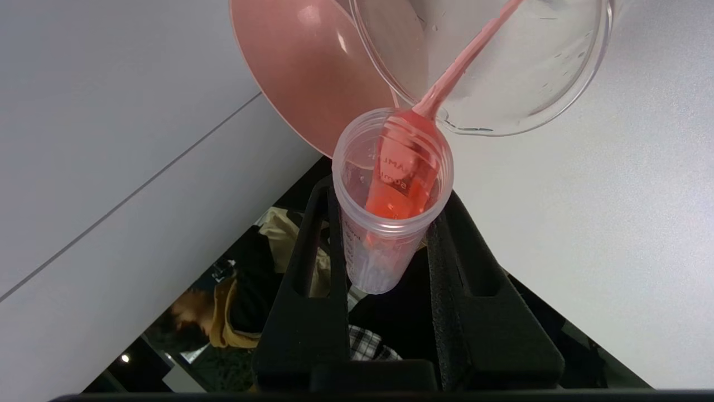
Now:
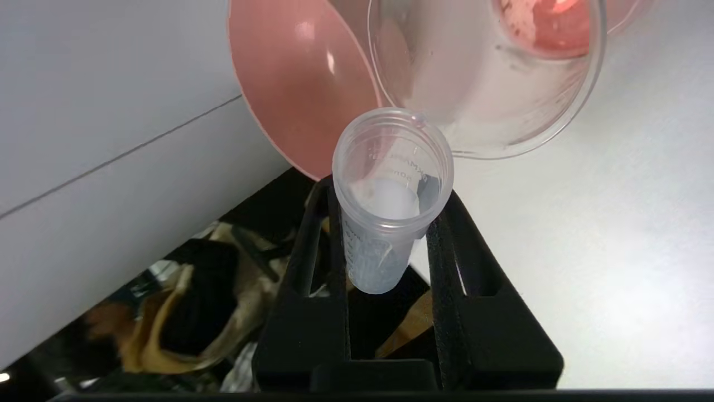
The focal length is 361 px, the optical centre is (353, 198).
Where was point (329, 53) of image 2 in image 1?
[338, 33]
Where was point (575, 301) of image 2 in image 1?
[641, 261]
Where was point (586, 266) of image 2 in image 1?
[649, 223]
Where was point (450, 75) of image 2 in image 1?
[468, 34]
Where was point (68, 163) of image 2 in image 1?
[120, 181]
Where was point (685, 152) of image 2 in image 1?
out of view
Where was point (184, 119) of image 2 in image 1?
[216, 121]
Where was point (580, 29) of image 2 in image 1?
out of view
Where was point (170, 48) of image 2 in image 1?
[188, 56]
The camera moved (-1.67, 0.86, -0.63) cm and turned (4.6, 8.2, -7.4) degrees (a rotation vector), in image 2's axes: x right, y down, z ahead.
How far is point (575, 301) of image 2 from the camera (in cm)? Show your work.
In image 1: (641, 261)
Lens distortion: small
Corrected for the turn = (641, 261) rotated by (-4.6, -8.2, 7.4) degrees = (558, 315)
Parallax in x = 558 − 575 = -17 px
Pixels from centre = 558 − 353 = 205 px
Depth = (focal length × move right − pixels from centre × move ahead) ÷ parallax = (361 × (-1.67) − 205 × (-0.63)) ÷ (-17) = (-602.87 − (-129.15)) ÷ (-17) = -473.72 ÷ (-17) = 27.9 cm
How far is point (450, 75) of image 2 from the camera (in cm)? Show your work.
In image 1: (468, 34)
Lens distortion: small
Corrected for the turn = (468, 34) rotated by (-4.6, -8.2, 7.4) degrees = (428, 85)
Parallax in x = 428 − 450 = -22 px
Pixels from centre = 428 − 353 = 75 px
Depth = (focal length × move right − pixels from centre × move ahead) ÷ parallax = (361 × (-1.67) − 75 × (-0.63)) ÷ (-22) = (-602.87 − (-47.25)) ÷ (-22) = -555.62 ÷ (-22) = 25.3 cm
